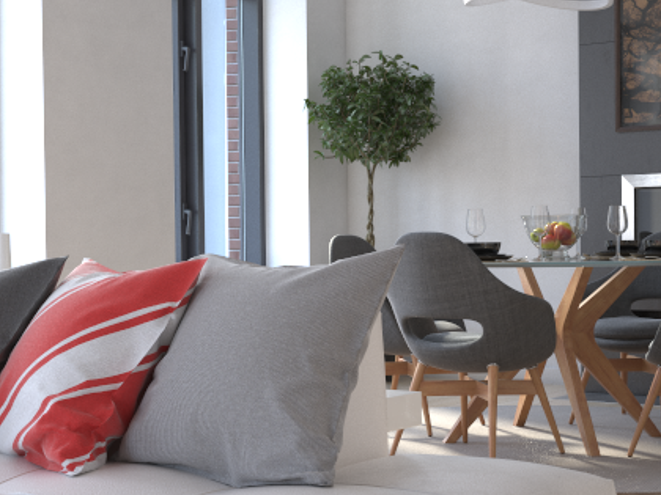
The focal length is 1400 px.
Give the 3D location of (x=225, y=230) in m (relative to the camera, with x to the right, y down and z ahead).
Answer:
(-0.67, -0.11, 8.86)

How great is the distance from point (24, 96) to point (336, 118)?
2150 millimetres

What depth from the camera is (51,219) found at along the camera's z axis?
6.93 meters

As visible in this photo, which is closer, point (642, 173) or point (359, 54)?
point (642, 173)

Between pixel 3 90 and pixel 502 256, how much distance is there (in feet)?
9.67

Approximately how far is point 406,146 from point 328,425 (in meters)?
6.26

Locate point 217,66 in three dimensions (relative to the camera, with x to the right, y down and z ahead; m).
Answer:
(-0.71, -1.14, 8.80)

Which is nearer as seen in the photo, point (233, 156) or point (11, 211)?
point (11, 211)

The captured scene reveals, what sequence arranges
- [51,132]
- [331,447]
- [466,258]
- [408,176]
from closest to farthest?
1. [331,447]
2. [466,258]
3. [51,132]
4. [408,176]

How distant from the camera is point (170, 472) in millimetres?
2561

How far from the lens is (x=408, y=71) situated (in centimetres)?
891

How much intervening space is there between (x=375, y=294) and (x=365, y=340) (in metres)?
0.09

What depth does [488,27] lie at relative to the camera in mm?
8595

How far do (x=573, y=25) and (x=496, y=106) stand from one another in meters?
0.66

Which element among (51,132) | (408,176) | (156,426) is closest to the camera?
(156,426)

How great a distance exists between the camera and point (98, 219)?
7.22 metres

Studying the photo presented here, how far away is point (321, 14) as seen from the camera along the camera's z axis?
8940 mm

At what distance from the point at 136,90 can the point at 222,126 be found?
1.42m

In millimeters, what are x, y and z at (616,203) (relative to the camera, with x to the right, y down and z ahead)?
(1559, -240, 7815)

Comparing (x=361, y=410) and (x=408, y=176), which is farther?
(x=408, y=176)

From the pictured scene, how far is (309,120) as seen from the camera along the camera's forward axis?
8.59 m

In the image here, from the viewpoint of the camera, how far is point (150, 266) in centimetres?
755

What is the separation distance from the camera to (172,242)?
7.71 meters
